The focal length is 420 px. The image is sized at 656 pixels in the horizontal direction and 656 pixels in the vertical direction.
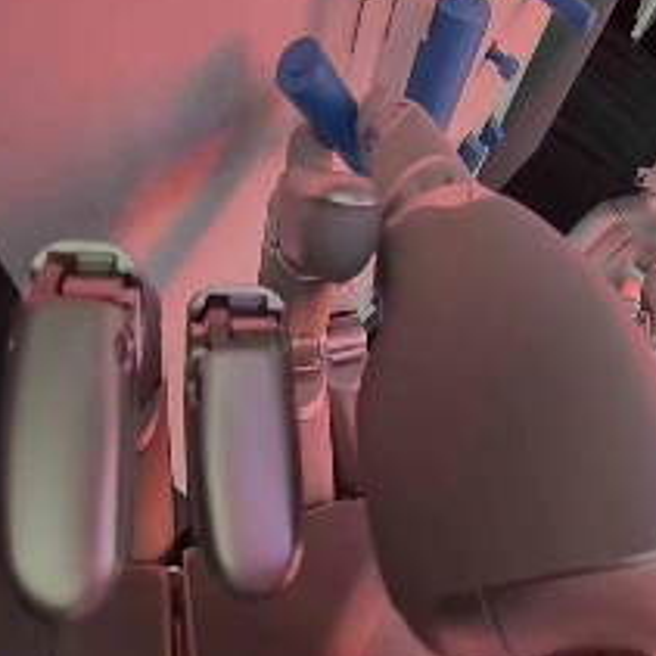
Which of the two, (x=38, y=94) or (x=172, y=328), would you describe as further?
(x=172, y=328)

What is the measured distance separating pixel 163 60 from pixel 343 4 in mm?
58

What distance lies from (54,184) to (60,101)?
0.019 metres

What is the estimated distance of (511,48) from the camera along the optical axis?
0.243m

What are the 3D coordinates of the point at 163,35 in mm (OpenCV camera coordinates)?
(-42, -55, 88)

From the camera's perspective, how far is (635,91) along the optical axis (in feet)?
4.932

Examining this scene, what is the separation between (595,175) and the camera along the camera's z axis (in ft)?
3.929

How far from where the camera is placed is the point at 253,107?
0.126m

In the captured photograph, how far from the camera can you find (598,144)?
49.73 inches

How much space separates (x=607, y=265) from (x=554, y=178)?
1017mm

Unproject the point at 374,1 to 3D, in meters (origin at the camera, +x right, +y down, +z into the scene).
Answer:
(0.013, -0.082, 0.114)

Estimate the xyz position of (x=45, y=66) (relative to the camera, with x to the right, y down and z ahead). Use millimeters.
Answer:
(-62, -41, 72)

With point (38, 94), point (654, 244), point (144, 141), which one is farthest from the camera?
point (654, 244)

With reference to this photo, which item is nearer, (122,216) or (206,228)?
(122,216)

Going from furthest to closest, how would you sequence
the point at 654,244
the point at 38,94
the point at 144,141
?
the point at 654,244
the point at 144,141
the point at 38,94

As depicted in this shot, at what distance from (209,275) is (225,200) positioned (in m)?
0.031

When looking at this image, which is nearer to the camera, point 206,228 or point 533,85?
point 206,228

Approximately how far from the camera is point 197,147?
0.121 m

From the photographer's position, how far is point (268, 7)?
10.4 cm

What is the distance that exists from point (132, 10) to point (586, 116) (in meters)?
1.706

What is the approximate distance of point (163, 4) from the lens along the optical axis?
8.2 centimetres

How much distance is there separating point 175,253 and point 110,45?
0.071 metres

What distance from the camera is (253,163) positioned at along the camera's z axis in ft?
0.475
